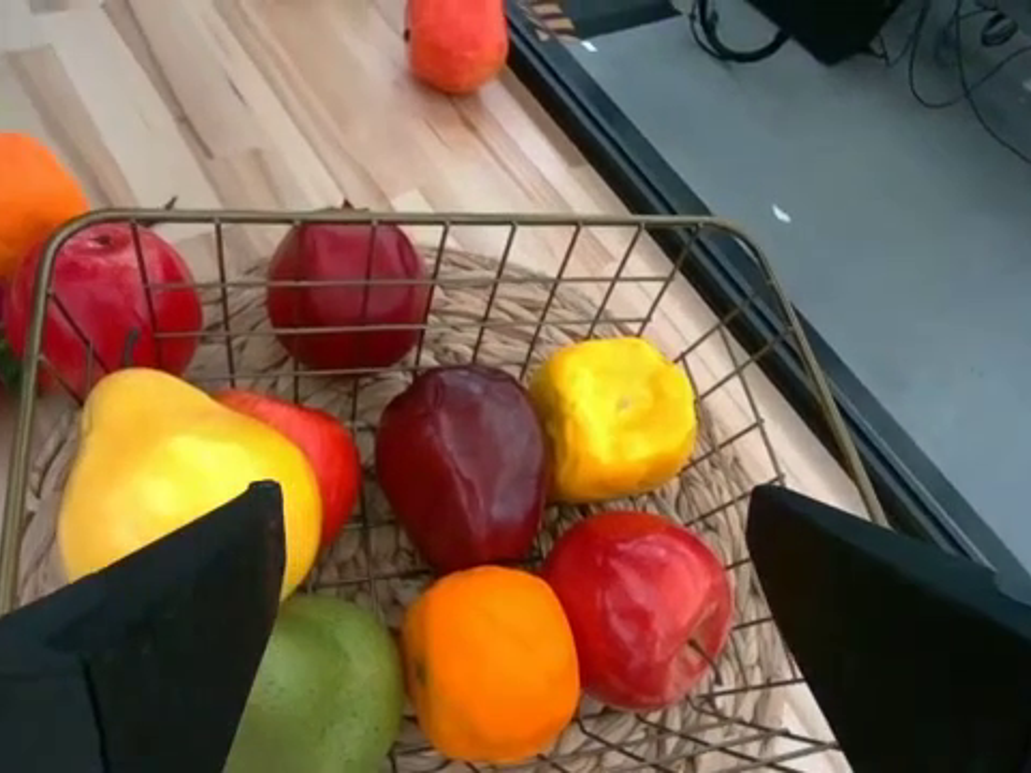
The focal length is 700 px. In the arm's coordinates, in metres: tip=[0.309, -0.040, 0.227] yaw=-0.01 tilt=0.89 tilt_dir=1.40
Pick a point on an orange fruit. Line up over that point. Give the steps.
Orange fruit: pixel (490, 653)
Where the gripper would land: (401, 666)
Offset right in the picture ≈ 0.030 m
Offset up in the picture ≈ 0.002 m
Picture right, in the arm's axes = (cos(yaw), sin(yaw)) = (cos(-0.01), sin(-0.01)) = (1.000, -0.010)
Picture up, in the arm's axes = (-sin(yaw), cos(yaw)) = (0.010, 1.000)
Move = offset right × picture right + offset up × picture up = 0.030 × (1.000, -0.010) + 0.002 × (0.010, 1.000) = (0.030, 0.002) m
Target = tip + move = (0.309, -0.040) + (0.030, 0.002) = (0.339, -0.038) m
Distance to move = √(0.030² + 0.002²) = 0.030 m
Lined up before moving (within 0.02 m)? 0.030 ≥ 0.02, so no
